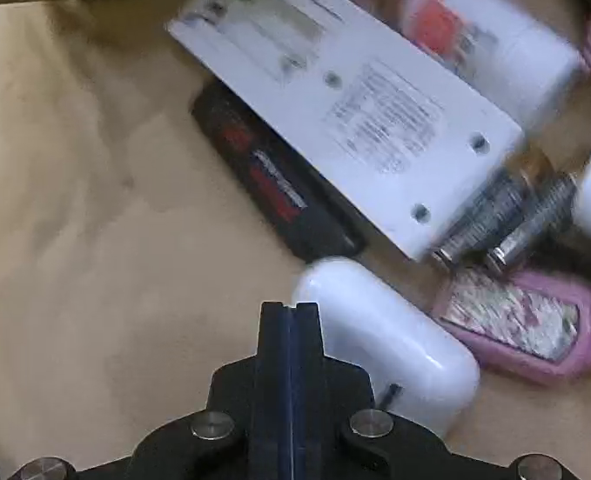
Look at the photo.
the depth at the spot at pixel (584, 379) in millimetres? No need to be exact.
117mm.

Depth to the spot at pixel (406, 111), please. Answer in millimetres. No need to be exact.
129mm.

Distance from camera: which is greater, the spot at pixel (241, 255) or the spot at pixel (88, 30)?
The spot at pixel (88, 30).

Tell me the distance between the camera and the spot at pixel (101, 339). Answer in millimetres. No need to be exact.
199mm.

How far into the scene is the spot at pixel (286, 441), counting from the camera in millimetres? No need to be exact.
85mm.

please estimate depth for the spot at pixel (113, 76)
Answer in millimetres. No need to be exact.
199mm.

